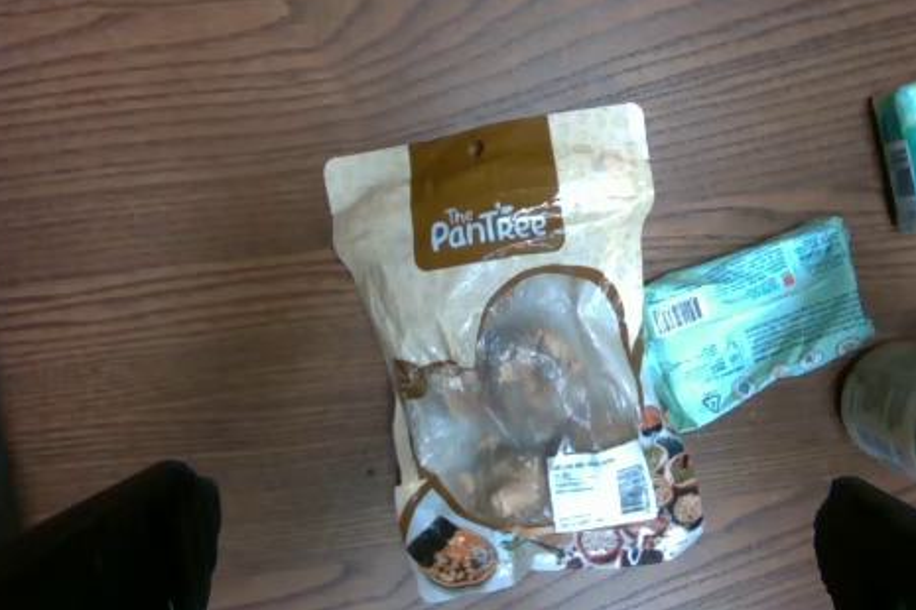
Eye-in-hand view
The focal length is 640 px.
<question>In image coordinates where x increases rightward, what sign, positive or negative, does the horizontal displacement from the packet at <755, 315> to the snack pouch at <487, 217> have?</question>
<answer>Negative</answer>
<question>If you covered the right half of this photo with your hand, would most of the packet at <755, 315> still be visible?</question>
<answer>No</answer>
